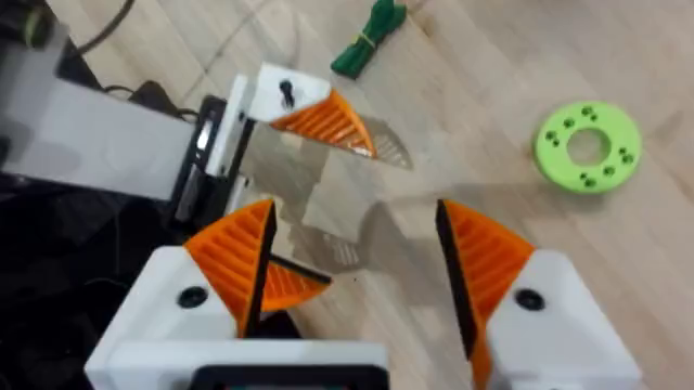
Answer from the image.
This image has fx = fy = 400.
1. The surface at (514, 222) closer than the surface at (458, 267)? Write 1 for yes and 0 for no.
0
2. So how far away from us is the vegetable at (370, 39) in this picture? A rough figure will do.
42 centimeters
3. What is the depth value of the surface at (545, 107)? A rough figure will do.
40 centimeters
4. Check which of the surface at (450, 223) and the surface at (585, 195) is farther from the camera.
The surface at (585, 195)
